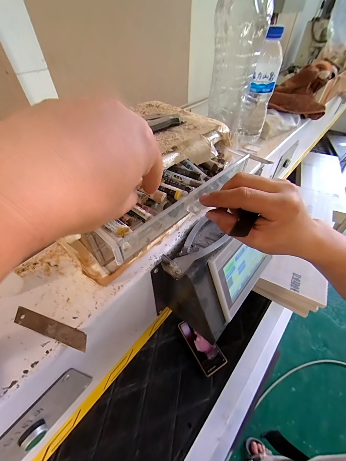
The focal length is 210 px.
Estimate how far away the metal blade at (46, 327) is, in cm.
23.9
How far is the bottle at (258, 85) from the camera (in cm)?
48.2
